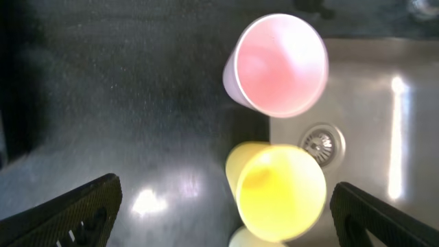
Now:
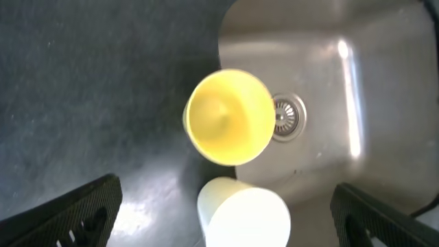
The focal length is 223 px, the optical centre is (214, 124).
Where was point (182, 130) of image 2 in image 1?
[222, 168]
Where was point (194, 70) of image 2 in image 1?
[241, 110]
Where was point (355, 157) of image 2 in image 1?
[393, 199]
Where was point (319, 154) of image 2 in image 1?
hidden
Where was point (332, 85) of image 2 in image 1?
[378, 120]
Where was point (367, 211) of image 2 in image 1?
on the gripper
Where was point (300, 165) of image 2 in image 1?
hidden
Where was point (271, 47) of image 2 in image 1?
hidden
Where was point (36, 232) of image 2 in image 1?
on the gripper
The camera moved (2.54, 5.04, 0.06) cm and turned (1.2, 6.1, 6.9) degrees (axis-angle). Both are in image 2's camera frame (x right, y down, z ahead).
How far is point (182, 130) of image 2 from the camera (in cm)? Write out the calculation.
Same point in image 1: (222, 168)
Lens distortion: small
With the camera's turn undone = (222, 168) rotated by (-1.2, -6.1, -6.9) degrees = (204, 173)
Shift in y = 173 - 130 = 43 px
Pixels from centre = 173 - 124 = 49 px
Depth = (focal length * move down - pixels from centre * move ahead) / shift = (223 * 5.04 - 49 * 0.06) / 43 = (1123.92 - 2.94) / 43 = 1120.98 / 43 = 26.1 cm
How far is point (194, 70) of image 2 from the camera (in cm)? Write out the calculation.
Same point in image 1: (241, 110)
Lens distortion: small
With the camera's turn undone = (241, 110) rotated by (-1.2, -6.1, -6.9) degrees = (216, 113)
Shift in y = 113 - 70 = 43 px
Pixels from centre = 113 - 124 = -11 px
Depth = (focal length * move down - pixels from centre * move ahead) / shift = (223 * 5.04 - (-11) * 0.06) / 43 = (1123.92 - (-0.66)) / 43 = 1124.58 / 43 = 26.2 cm
